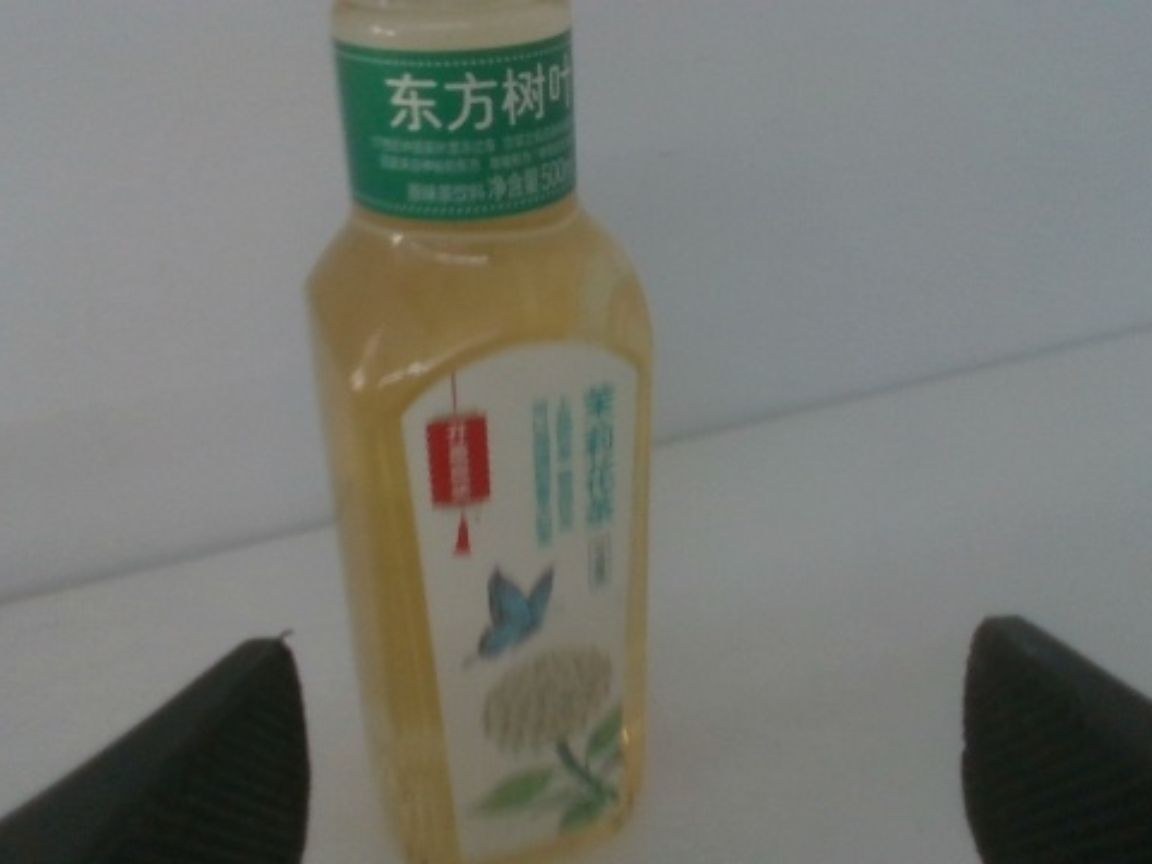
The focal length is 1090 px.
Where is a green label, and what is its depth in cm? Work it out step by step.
Pixel: (457, 116)
Opposite edges: (346, 132), (571, 125)
Size in the image = sqrt((571 - 346)^2 + (132 - 125)^2) = 225 px
Real size ≈ 3.9 cm
Depth = focal length * real size / size in the image = 1090 * 3.9 / 225 = 18.9 cm
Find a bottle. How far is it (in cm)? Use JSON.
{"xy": [478, 301], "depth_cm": 18.7}
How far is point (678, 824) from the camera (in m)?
0.273
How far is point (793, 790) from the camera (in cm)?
28.1
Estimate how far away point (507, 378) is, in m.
0.189
